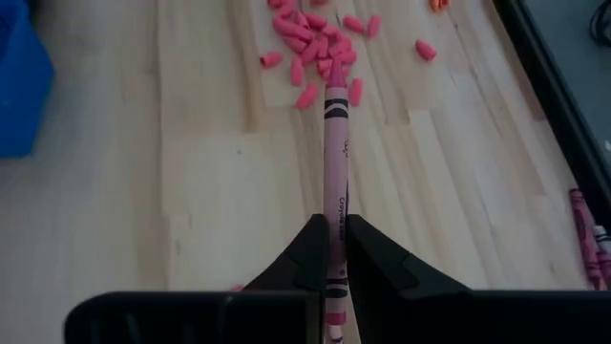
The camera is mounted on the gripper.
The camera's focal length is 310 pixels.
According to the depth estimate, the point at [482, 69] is 34 centimeters from the camera.
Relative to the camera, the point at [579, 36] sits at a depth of 159 centimeters.
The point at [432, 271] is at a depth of 7 centimeters.
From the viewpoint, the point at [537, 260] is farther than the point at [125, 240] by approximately 4 centimeters.
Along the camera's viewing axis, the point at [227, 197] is 25 centimeters out.
